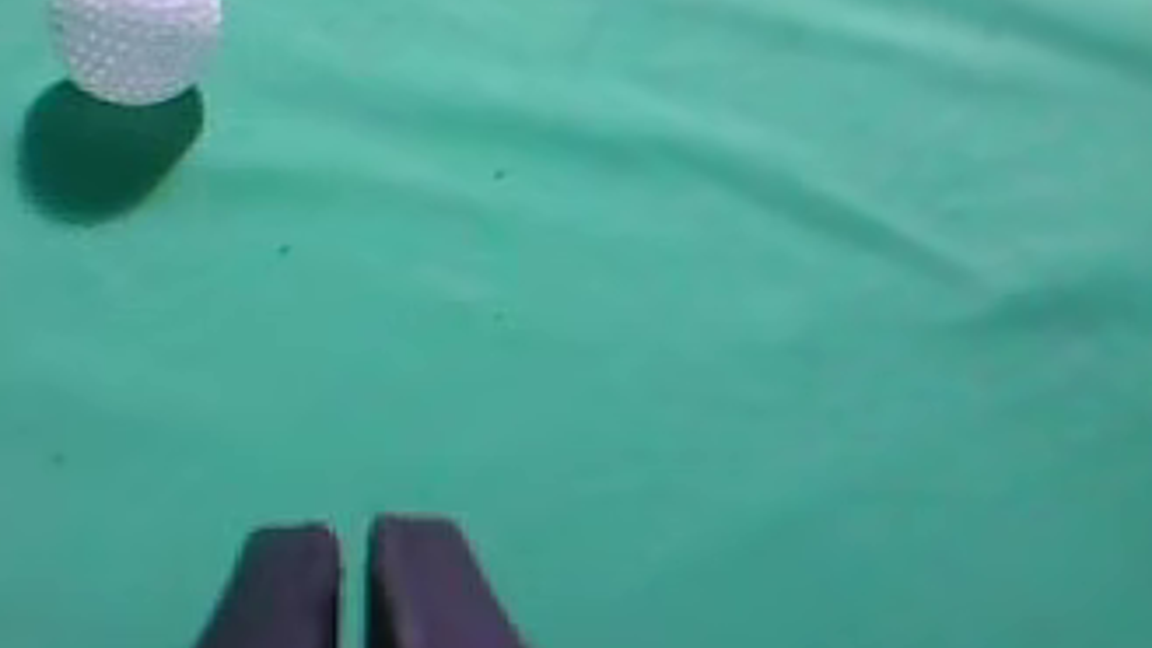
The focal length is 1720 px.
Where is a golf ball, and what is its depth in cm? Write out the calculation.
Pixel: (131, 5)
Opposite edges: (54, 19), (218, 19)
Apparent size = 218 - 54 = 164 px
True size: about 3.7 cm
Distance = focal length * true size / apparent size = 1720 * 3.7 / 164 = 38.8 cm
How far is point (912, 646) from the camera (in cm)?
31.1
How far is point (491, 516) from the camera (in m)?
0.330
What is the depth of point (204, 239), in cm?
37.9
